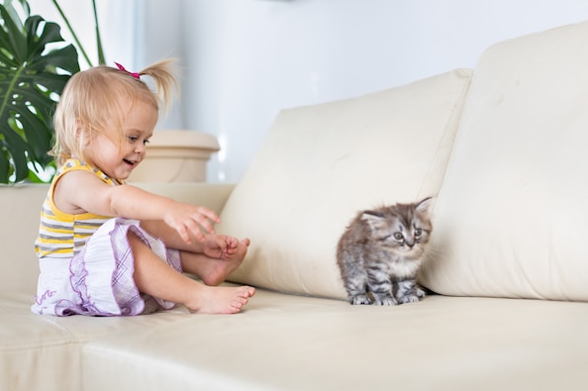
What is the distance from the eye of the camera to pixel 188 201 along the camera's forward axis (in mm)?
2175

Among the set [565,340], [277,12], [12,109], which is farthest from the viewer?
[277,12]

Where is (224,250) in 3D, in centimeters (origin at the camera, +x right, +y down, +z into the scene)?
(-17, 13, 176)

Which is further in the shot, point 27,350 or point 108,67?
point 108,67

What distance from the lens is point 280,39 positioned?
2.93m

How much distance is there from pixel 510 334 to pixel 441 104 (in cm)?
77

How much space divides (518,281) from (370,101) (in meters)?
0.68

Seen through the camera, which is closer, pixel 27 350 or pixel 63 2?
pixel 27 350

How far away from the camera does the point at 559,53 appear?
136 cm

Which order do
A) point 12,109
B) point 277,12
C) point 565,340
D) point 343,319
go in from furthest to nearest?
1. point 277,12
2. point 12,109
3. point 343,319
4. point 565,340

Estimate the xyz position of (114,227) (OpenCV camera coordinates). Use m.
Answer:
(-0.36, 0.06, 1.47)

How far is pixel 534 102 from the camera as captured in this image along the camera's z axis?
4.45 feet

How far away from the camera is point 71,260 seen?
5.16ft

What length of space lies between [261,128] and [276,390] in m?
2.32

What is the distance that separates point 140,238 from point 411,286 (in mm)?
571

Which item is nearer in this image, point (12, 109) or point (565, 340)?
point (565, 340)

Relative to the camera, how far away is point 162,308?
1.59m

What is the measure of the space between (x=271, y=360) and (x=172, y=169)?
202cm

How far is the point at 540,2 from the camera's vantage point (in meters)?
1.88

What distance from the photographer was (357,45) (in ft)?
8.23

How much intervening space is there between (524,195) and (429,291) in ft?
1.21

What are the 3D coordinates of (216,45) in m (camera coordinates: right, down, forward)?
(-0.37, -0.71, 3.40)

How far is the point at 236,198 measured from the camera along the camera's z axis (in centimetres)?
205
